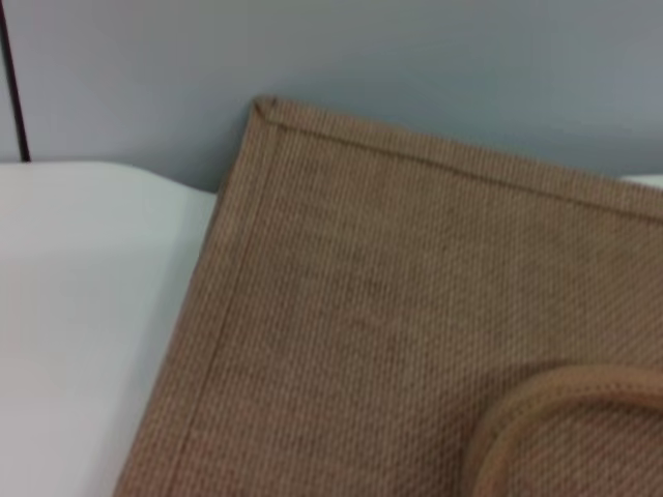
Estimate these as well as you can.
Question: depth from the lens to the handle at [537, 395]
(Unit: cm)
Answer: Approximately 35.6 centimeters

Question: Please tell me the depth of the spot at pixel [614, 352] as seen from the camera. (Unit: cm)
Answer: Approximately 38.6 centimeters

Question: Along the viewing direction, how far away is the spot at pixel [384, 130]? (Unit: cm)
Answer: Approximately 43.9 centimeters

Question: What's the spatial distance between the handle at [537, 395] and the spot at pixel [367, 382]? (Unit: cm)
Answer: Approximately 9.5 centimeters

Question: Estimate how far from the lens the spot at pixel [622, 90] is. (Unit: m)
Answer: Approximately 0.446 meters

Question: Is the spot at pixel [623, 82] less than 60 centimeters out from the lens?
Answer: Yes

